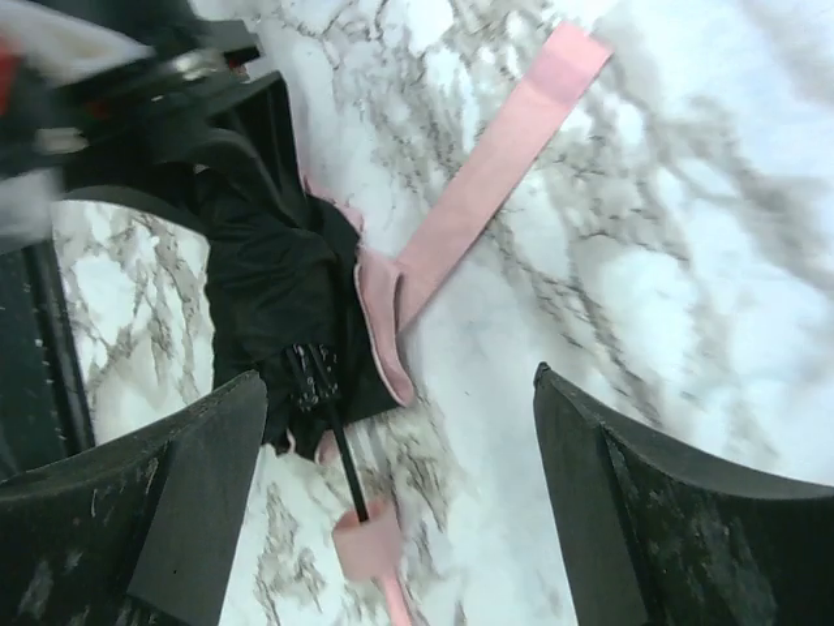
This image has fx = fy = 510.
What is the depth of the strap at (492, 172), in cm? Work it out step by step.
True span ≈ 16.7 cm
Opposite edges: (397, 311), (587, 35)
Span in the image = √((587 - 397)² + (311 - 35)²) = 335 px
Distance from the camera = focal length × true span / span in the image = 510 × 16.7 / 335 = 25.4 cm
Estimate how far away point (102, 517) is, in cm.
6.8
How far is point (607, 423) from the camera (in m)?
0.102
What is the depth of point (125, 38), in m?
0.153
